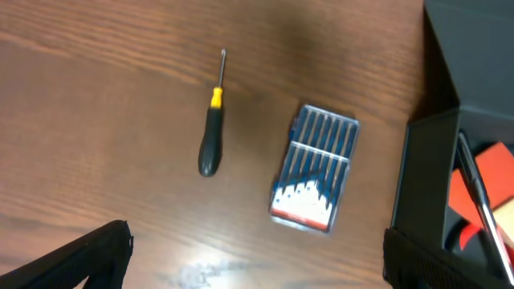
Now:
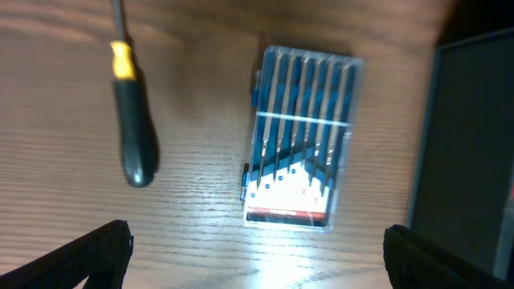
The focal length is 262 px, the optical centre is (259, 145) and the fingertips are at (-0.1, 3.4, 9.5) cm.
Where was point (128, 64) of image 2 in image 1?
[220, 100]
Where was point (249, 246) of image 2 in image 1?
[268, 242]
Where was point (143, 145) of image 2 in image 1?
[216, 150]
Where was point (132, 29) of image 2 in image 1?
[225, 83]
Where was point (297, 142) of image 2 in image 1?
[314, 168]
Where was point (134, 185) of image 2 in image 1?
[203, 175]
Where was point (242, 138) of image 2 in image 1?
[277, 160]
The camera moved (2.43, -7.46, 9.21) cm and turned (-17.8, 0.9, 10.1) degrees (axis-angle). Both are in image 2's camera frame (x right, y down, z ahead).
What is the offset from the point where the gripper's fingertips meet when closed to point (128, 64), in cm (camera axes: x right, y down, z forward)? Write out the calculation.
In image 1: (220, 100)
Lens distortion: small
With the camera's turn undone = (220, 100) rotated by (17.8, -0.9, -10.1) degrees = (196, 18)
Parallax in x = 196 − 128 = 68 px
Pixels from centre = 196 − 259 = -63 px
Depth = (focal length × move right − pixels from centre × move ahead) / parallax = (262 × 2.43 − (-63) × 9.21) / 68 = (636.66 − (-580.23)) / 68 = 1216.89 / 68 = 17.9 cm
Right of the camera = (x − centre x) × depth / focal length = (128 − 259) × 17.9 / 262 = -8.9 cm
Down from the camera = (y − centre y) × depth / focal length = (64 − 145) × 17.9 / 262 = -5.5 cm
Offset = (right, down, depth) − fingertips = (-8.9, -5.5, 17.9) − (-0.1, 3.4, 9.5) = (-8.8, -8.9, 8.4) cm
Is that point where the fingertips would close? no
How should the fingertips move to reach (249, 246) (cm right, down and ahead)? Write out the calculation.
In image 1: (268, 242)
Lens distortion: small
With the camera's turn undone = (268, 242) rotated by (17.8, -0.9, -10.1) degrees = (272, 154)
Parallax in y = 154 − 246 = -92 px
Pixels from centre = 154 − 145 = 9 px
Depth = (focal length × move down − pixels from centre × move ahead) / parallax = (262 × (-7.46) − 9 × 9.21) / (-92) = (-1954.52 − 82.89) / (-92) = -2037.41 / (-92) = 22.1 cm
Right of the camera = (x − centre x) × depth / focal length = (249 − 259) × 22.1 / 262 = -0.8 cm
Down from the camera = (y − centre y) × depth / focal length = (246 − 145) × 22.1 / 262 = 8.5 cm
Offset = (right, down, depth) − fingertips = (-0.8, 8.5, 22.1) − (-0.1, 3.4, 9.5) = (-0.7, 5.1, 12.6) cm
Is that point where the fingertips would close? no
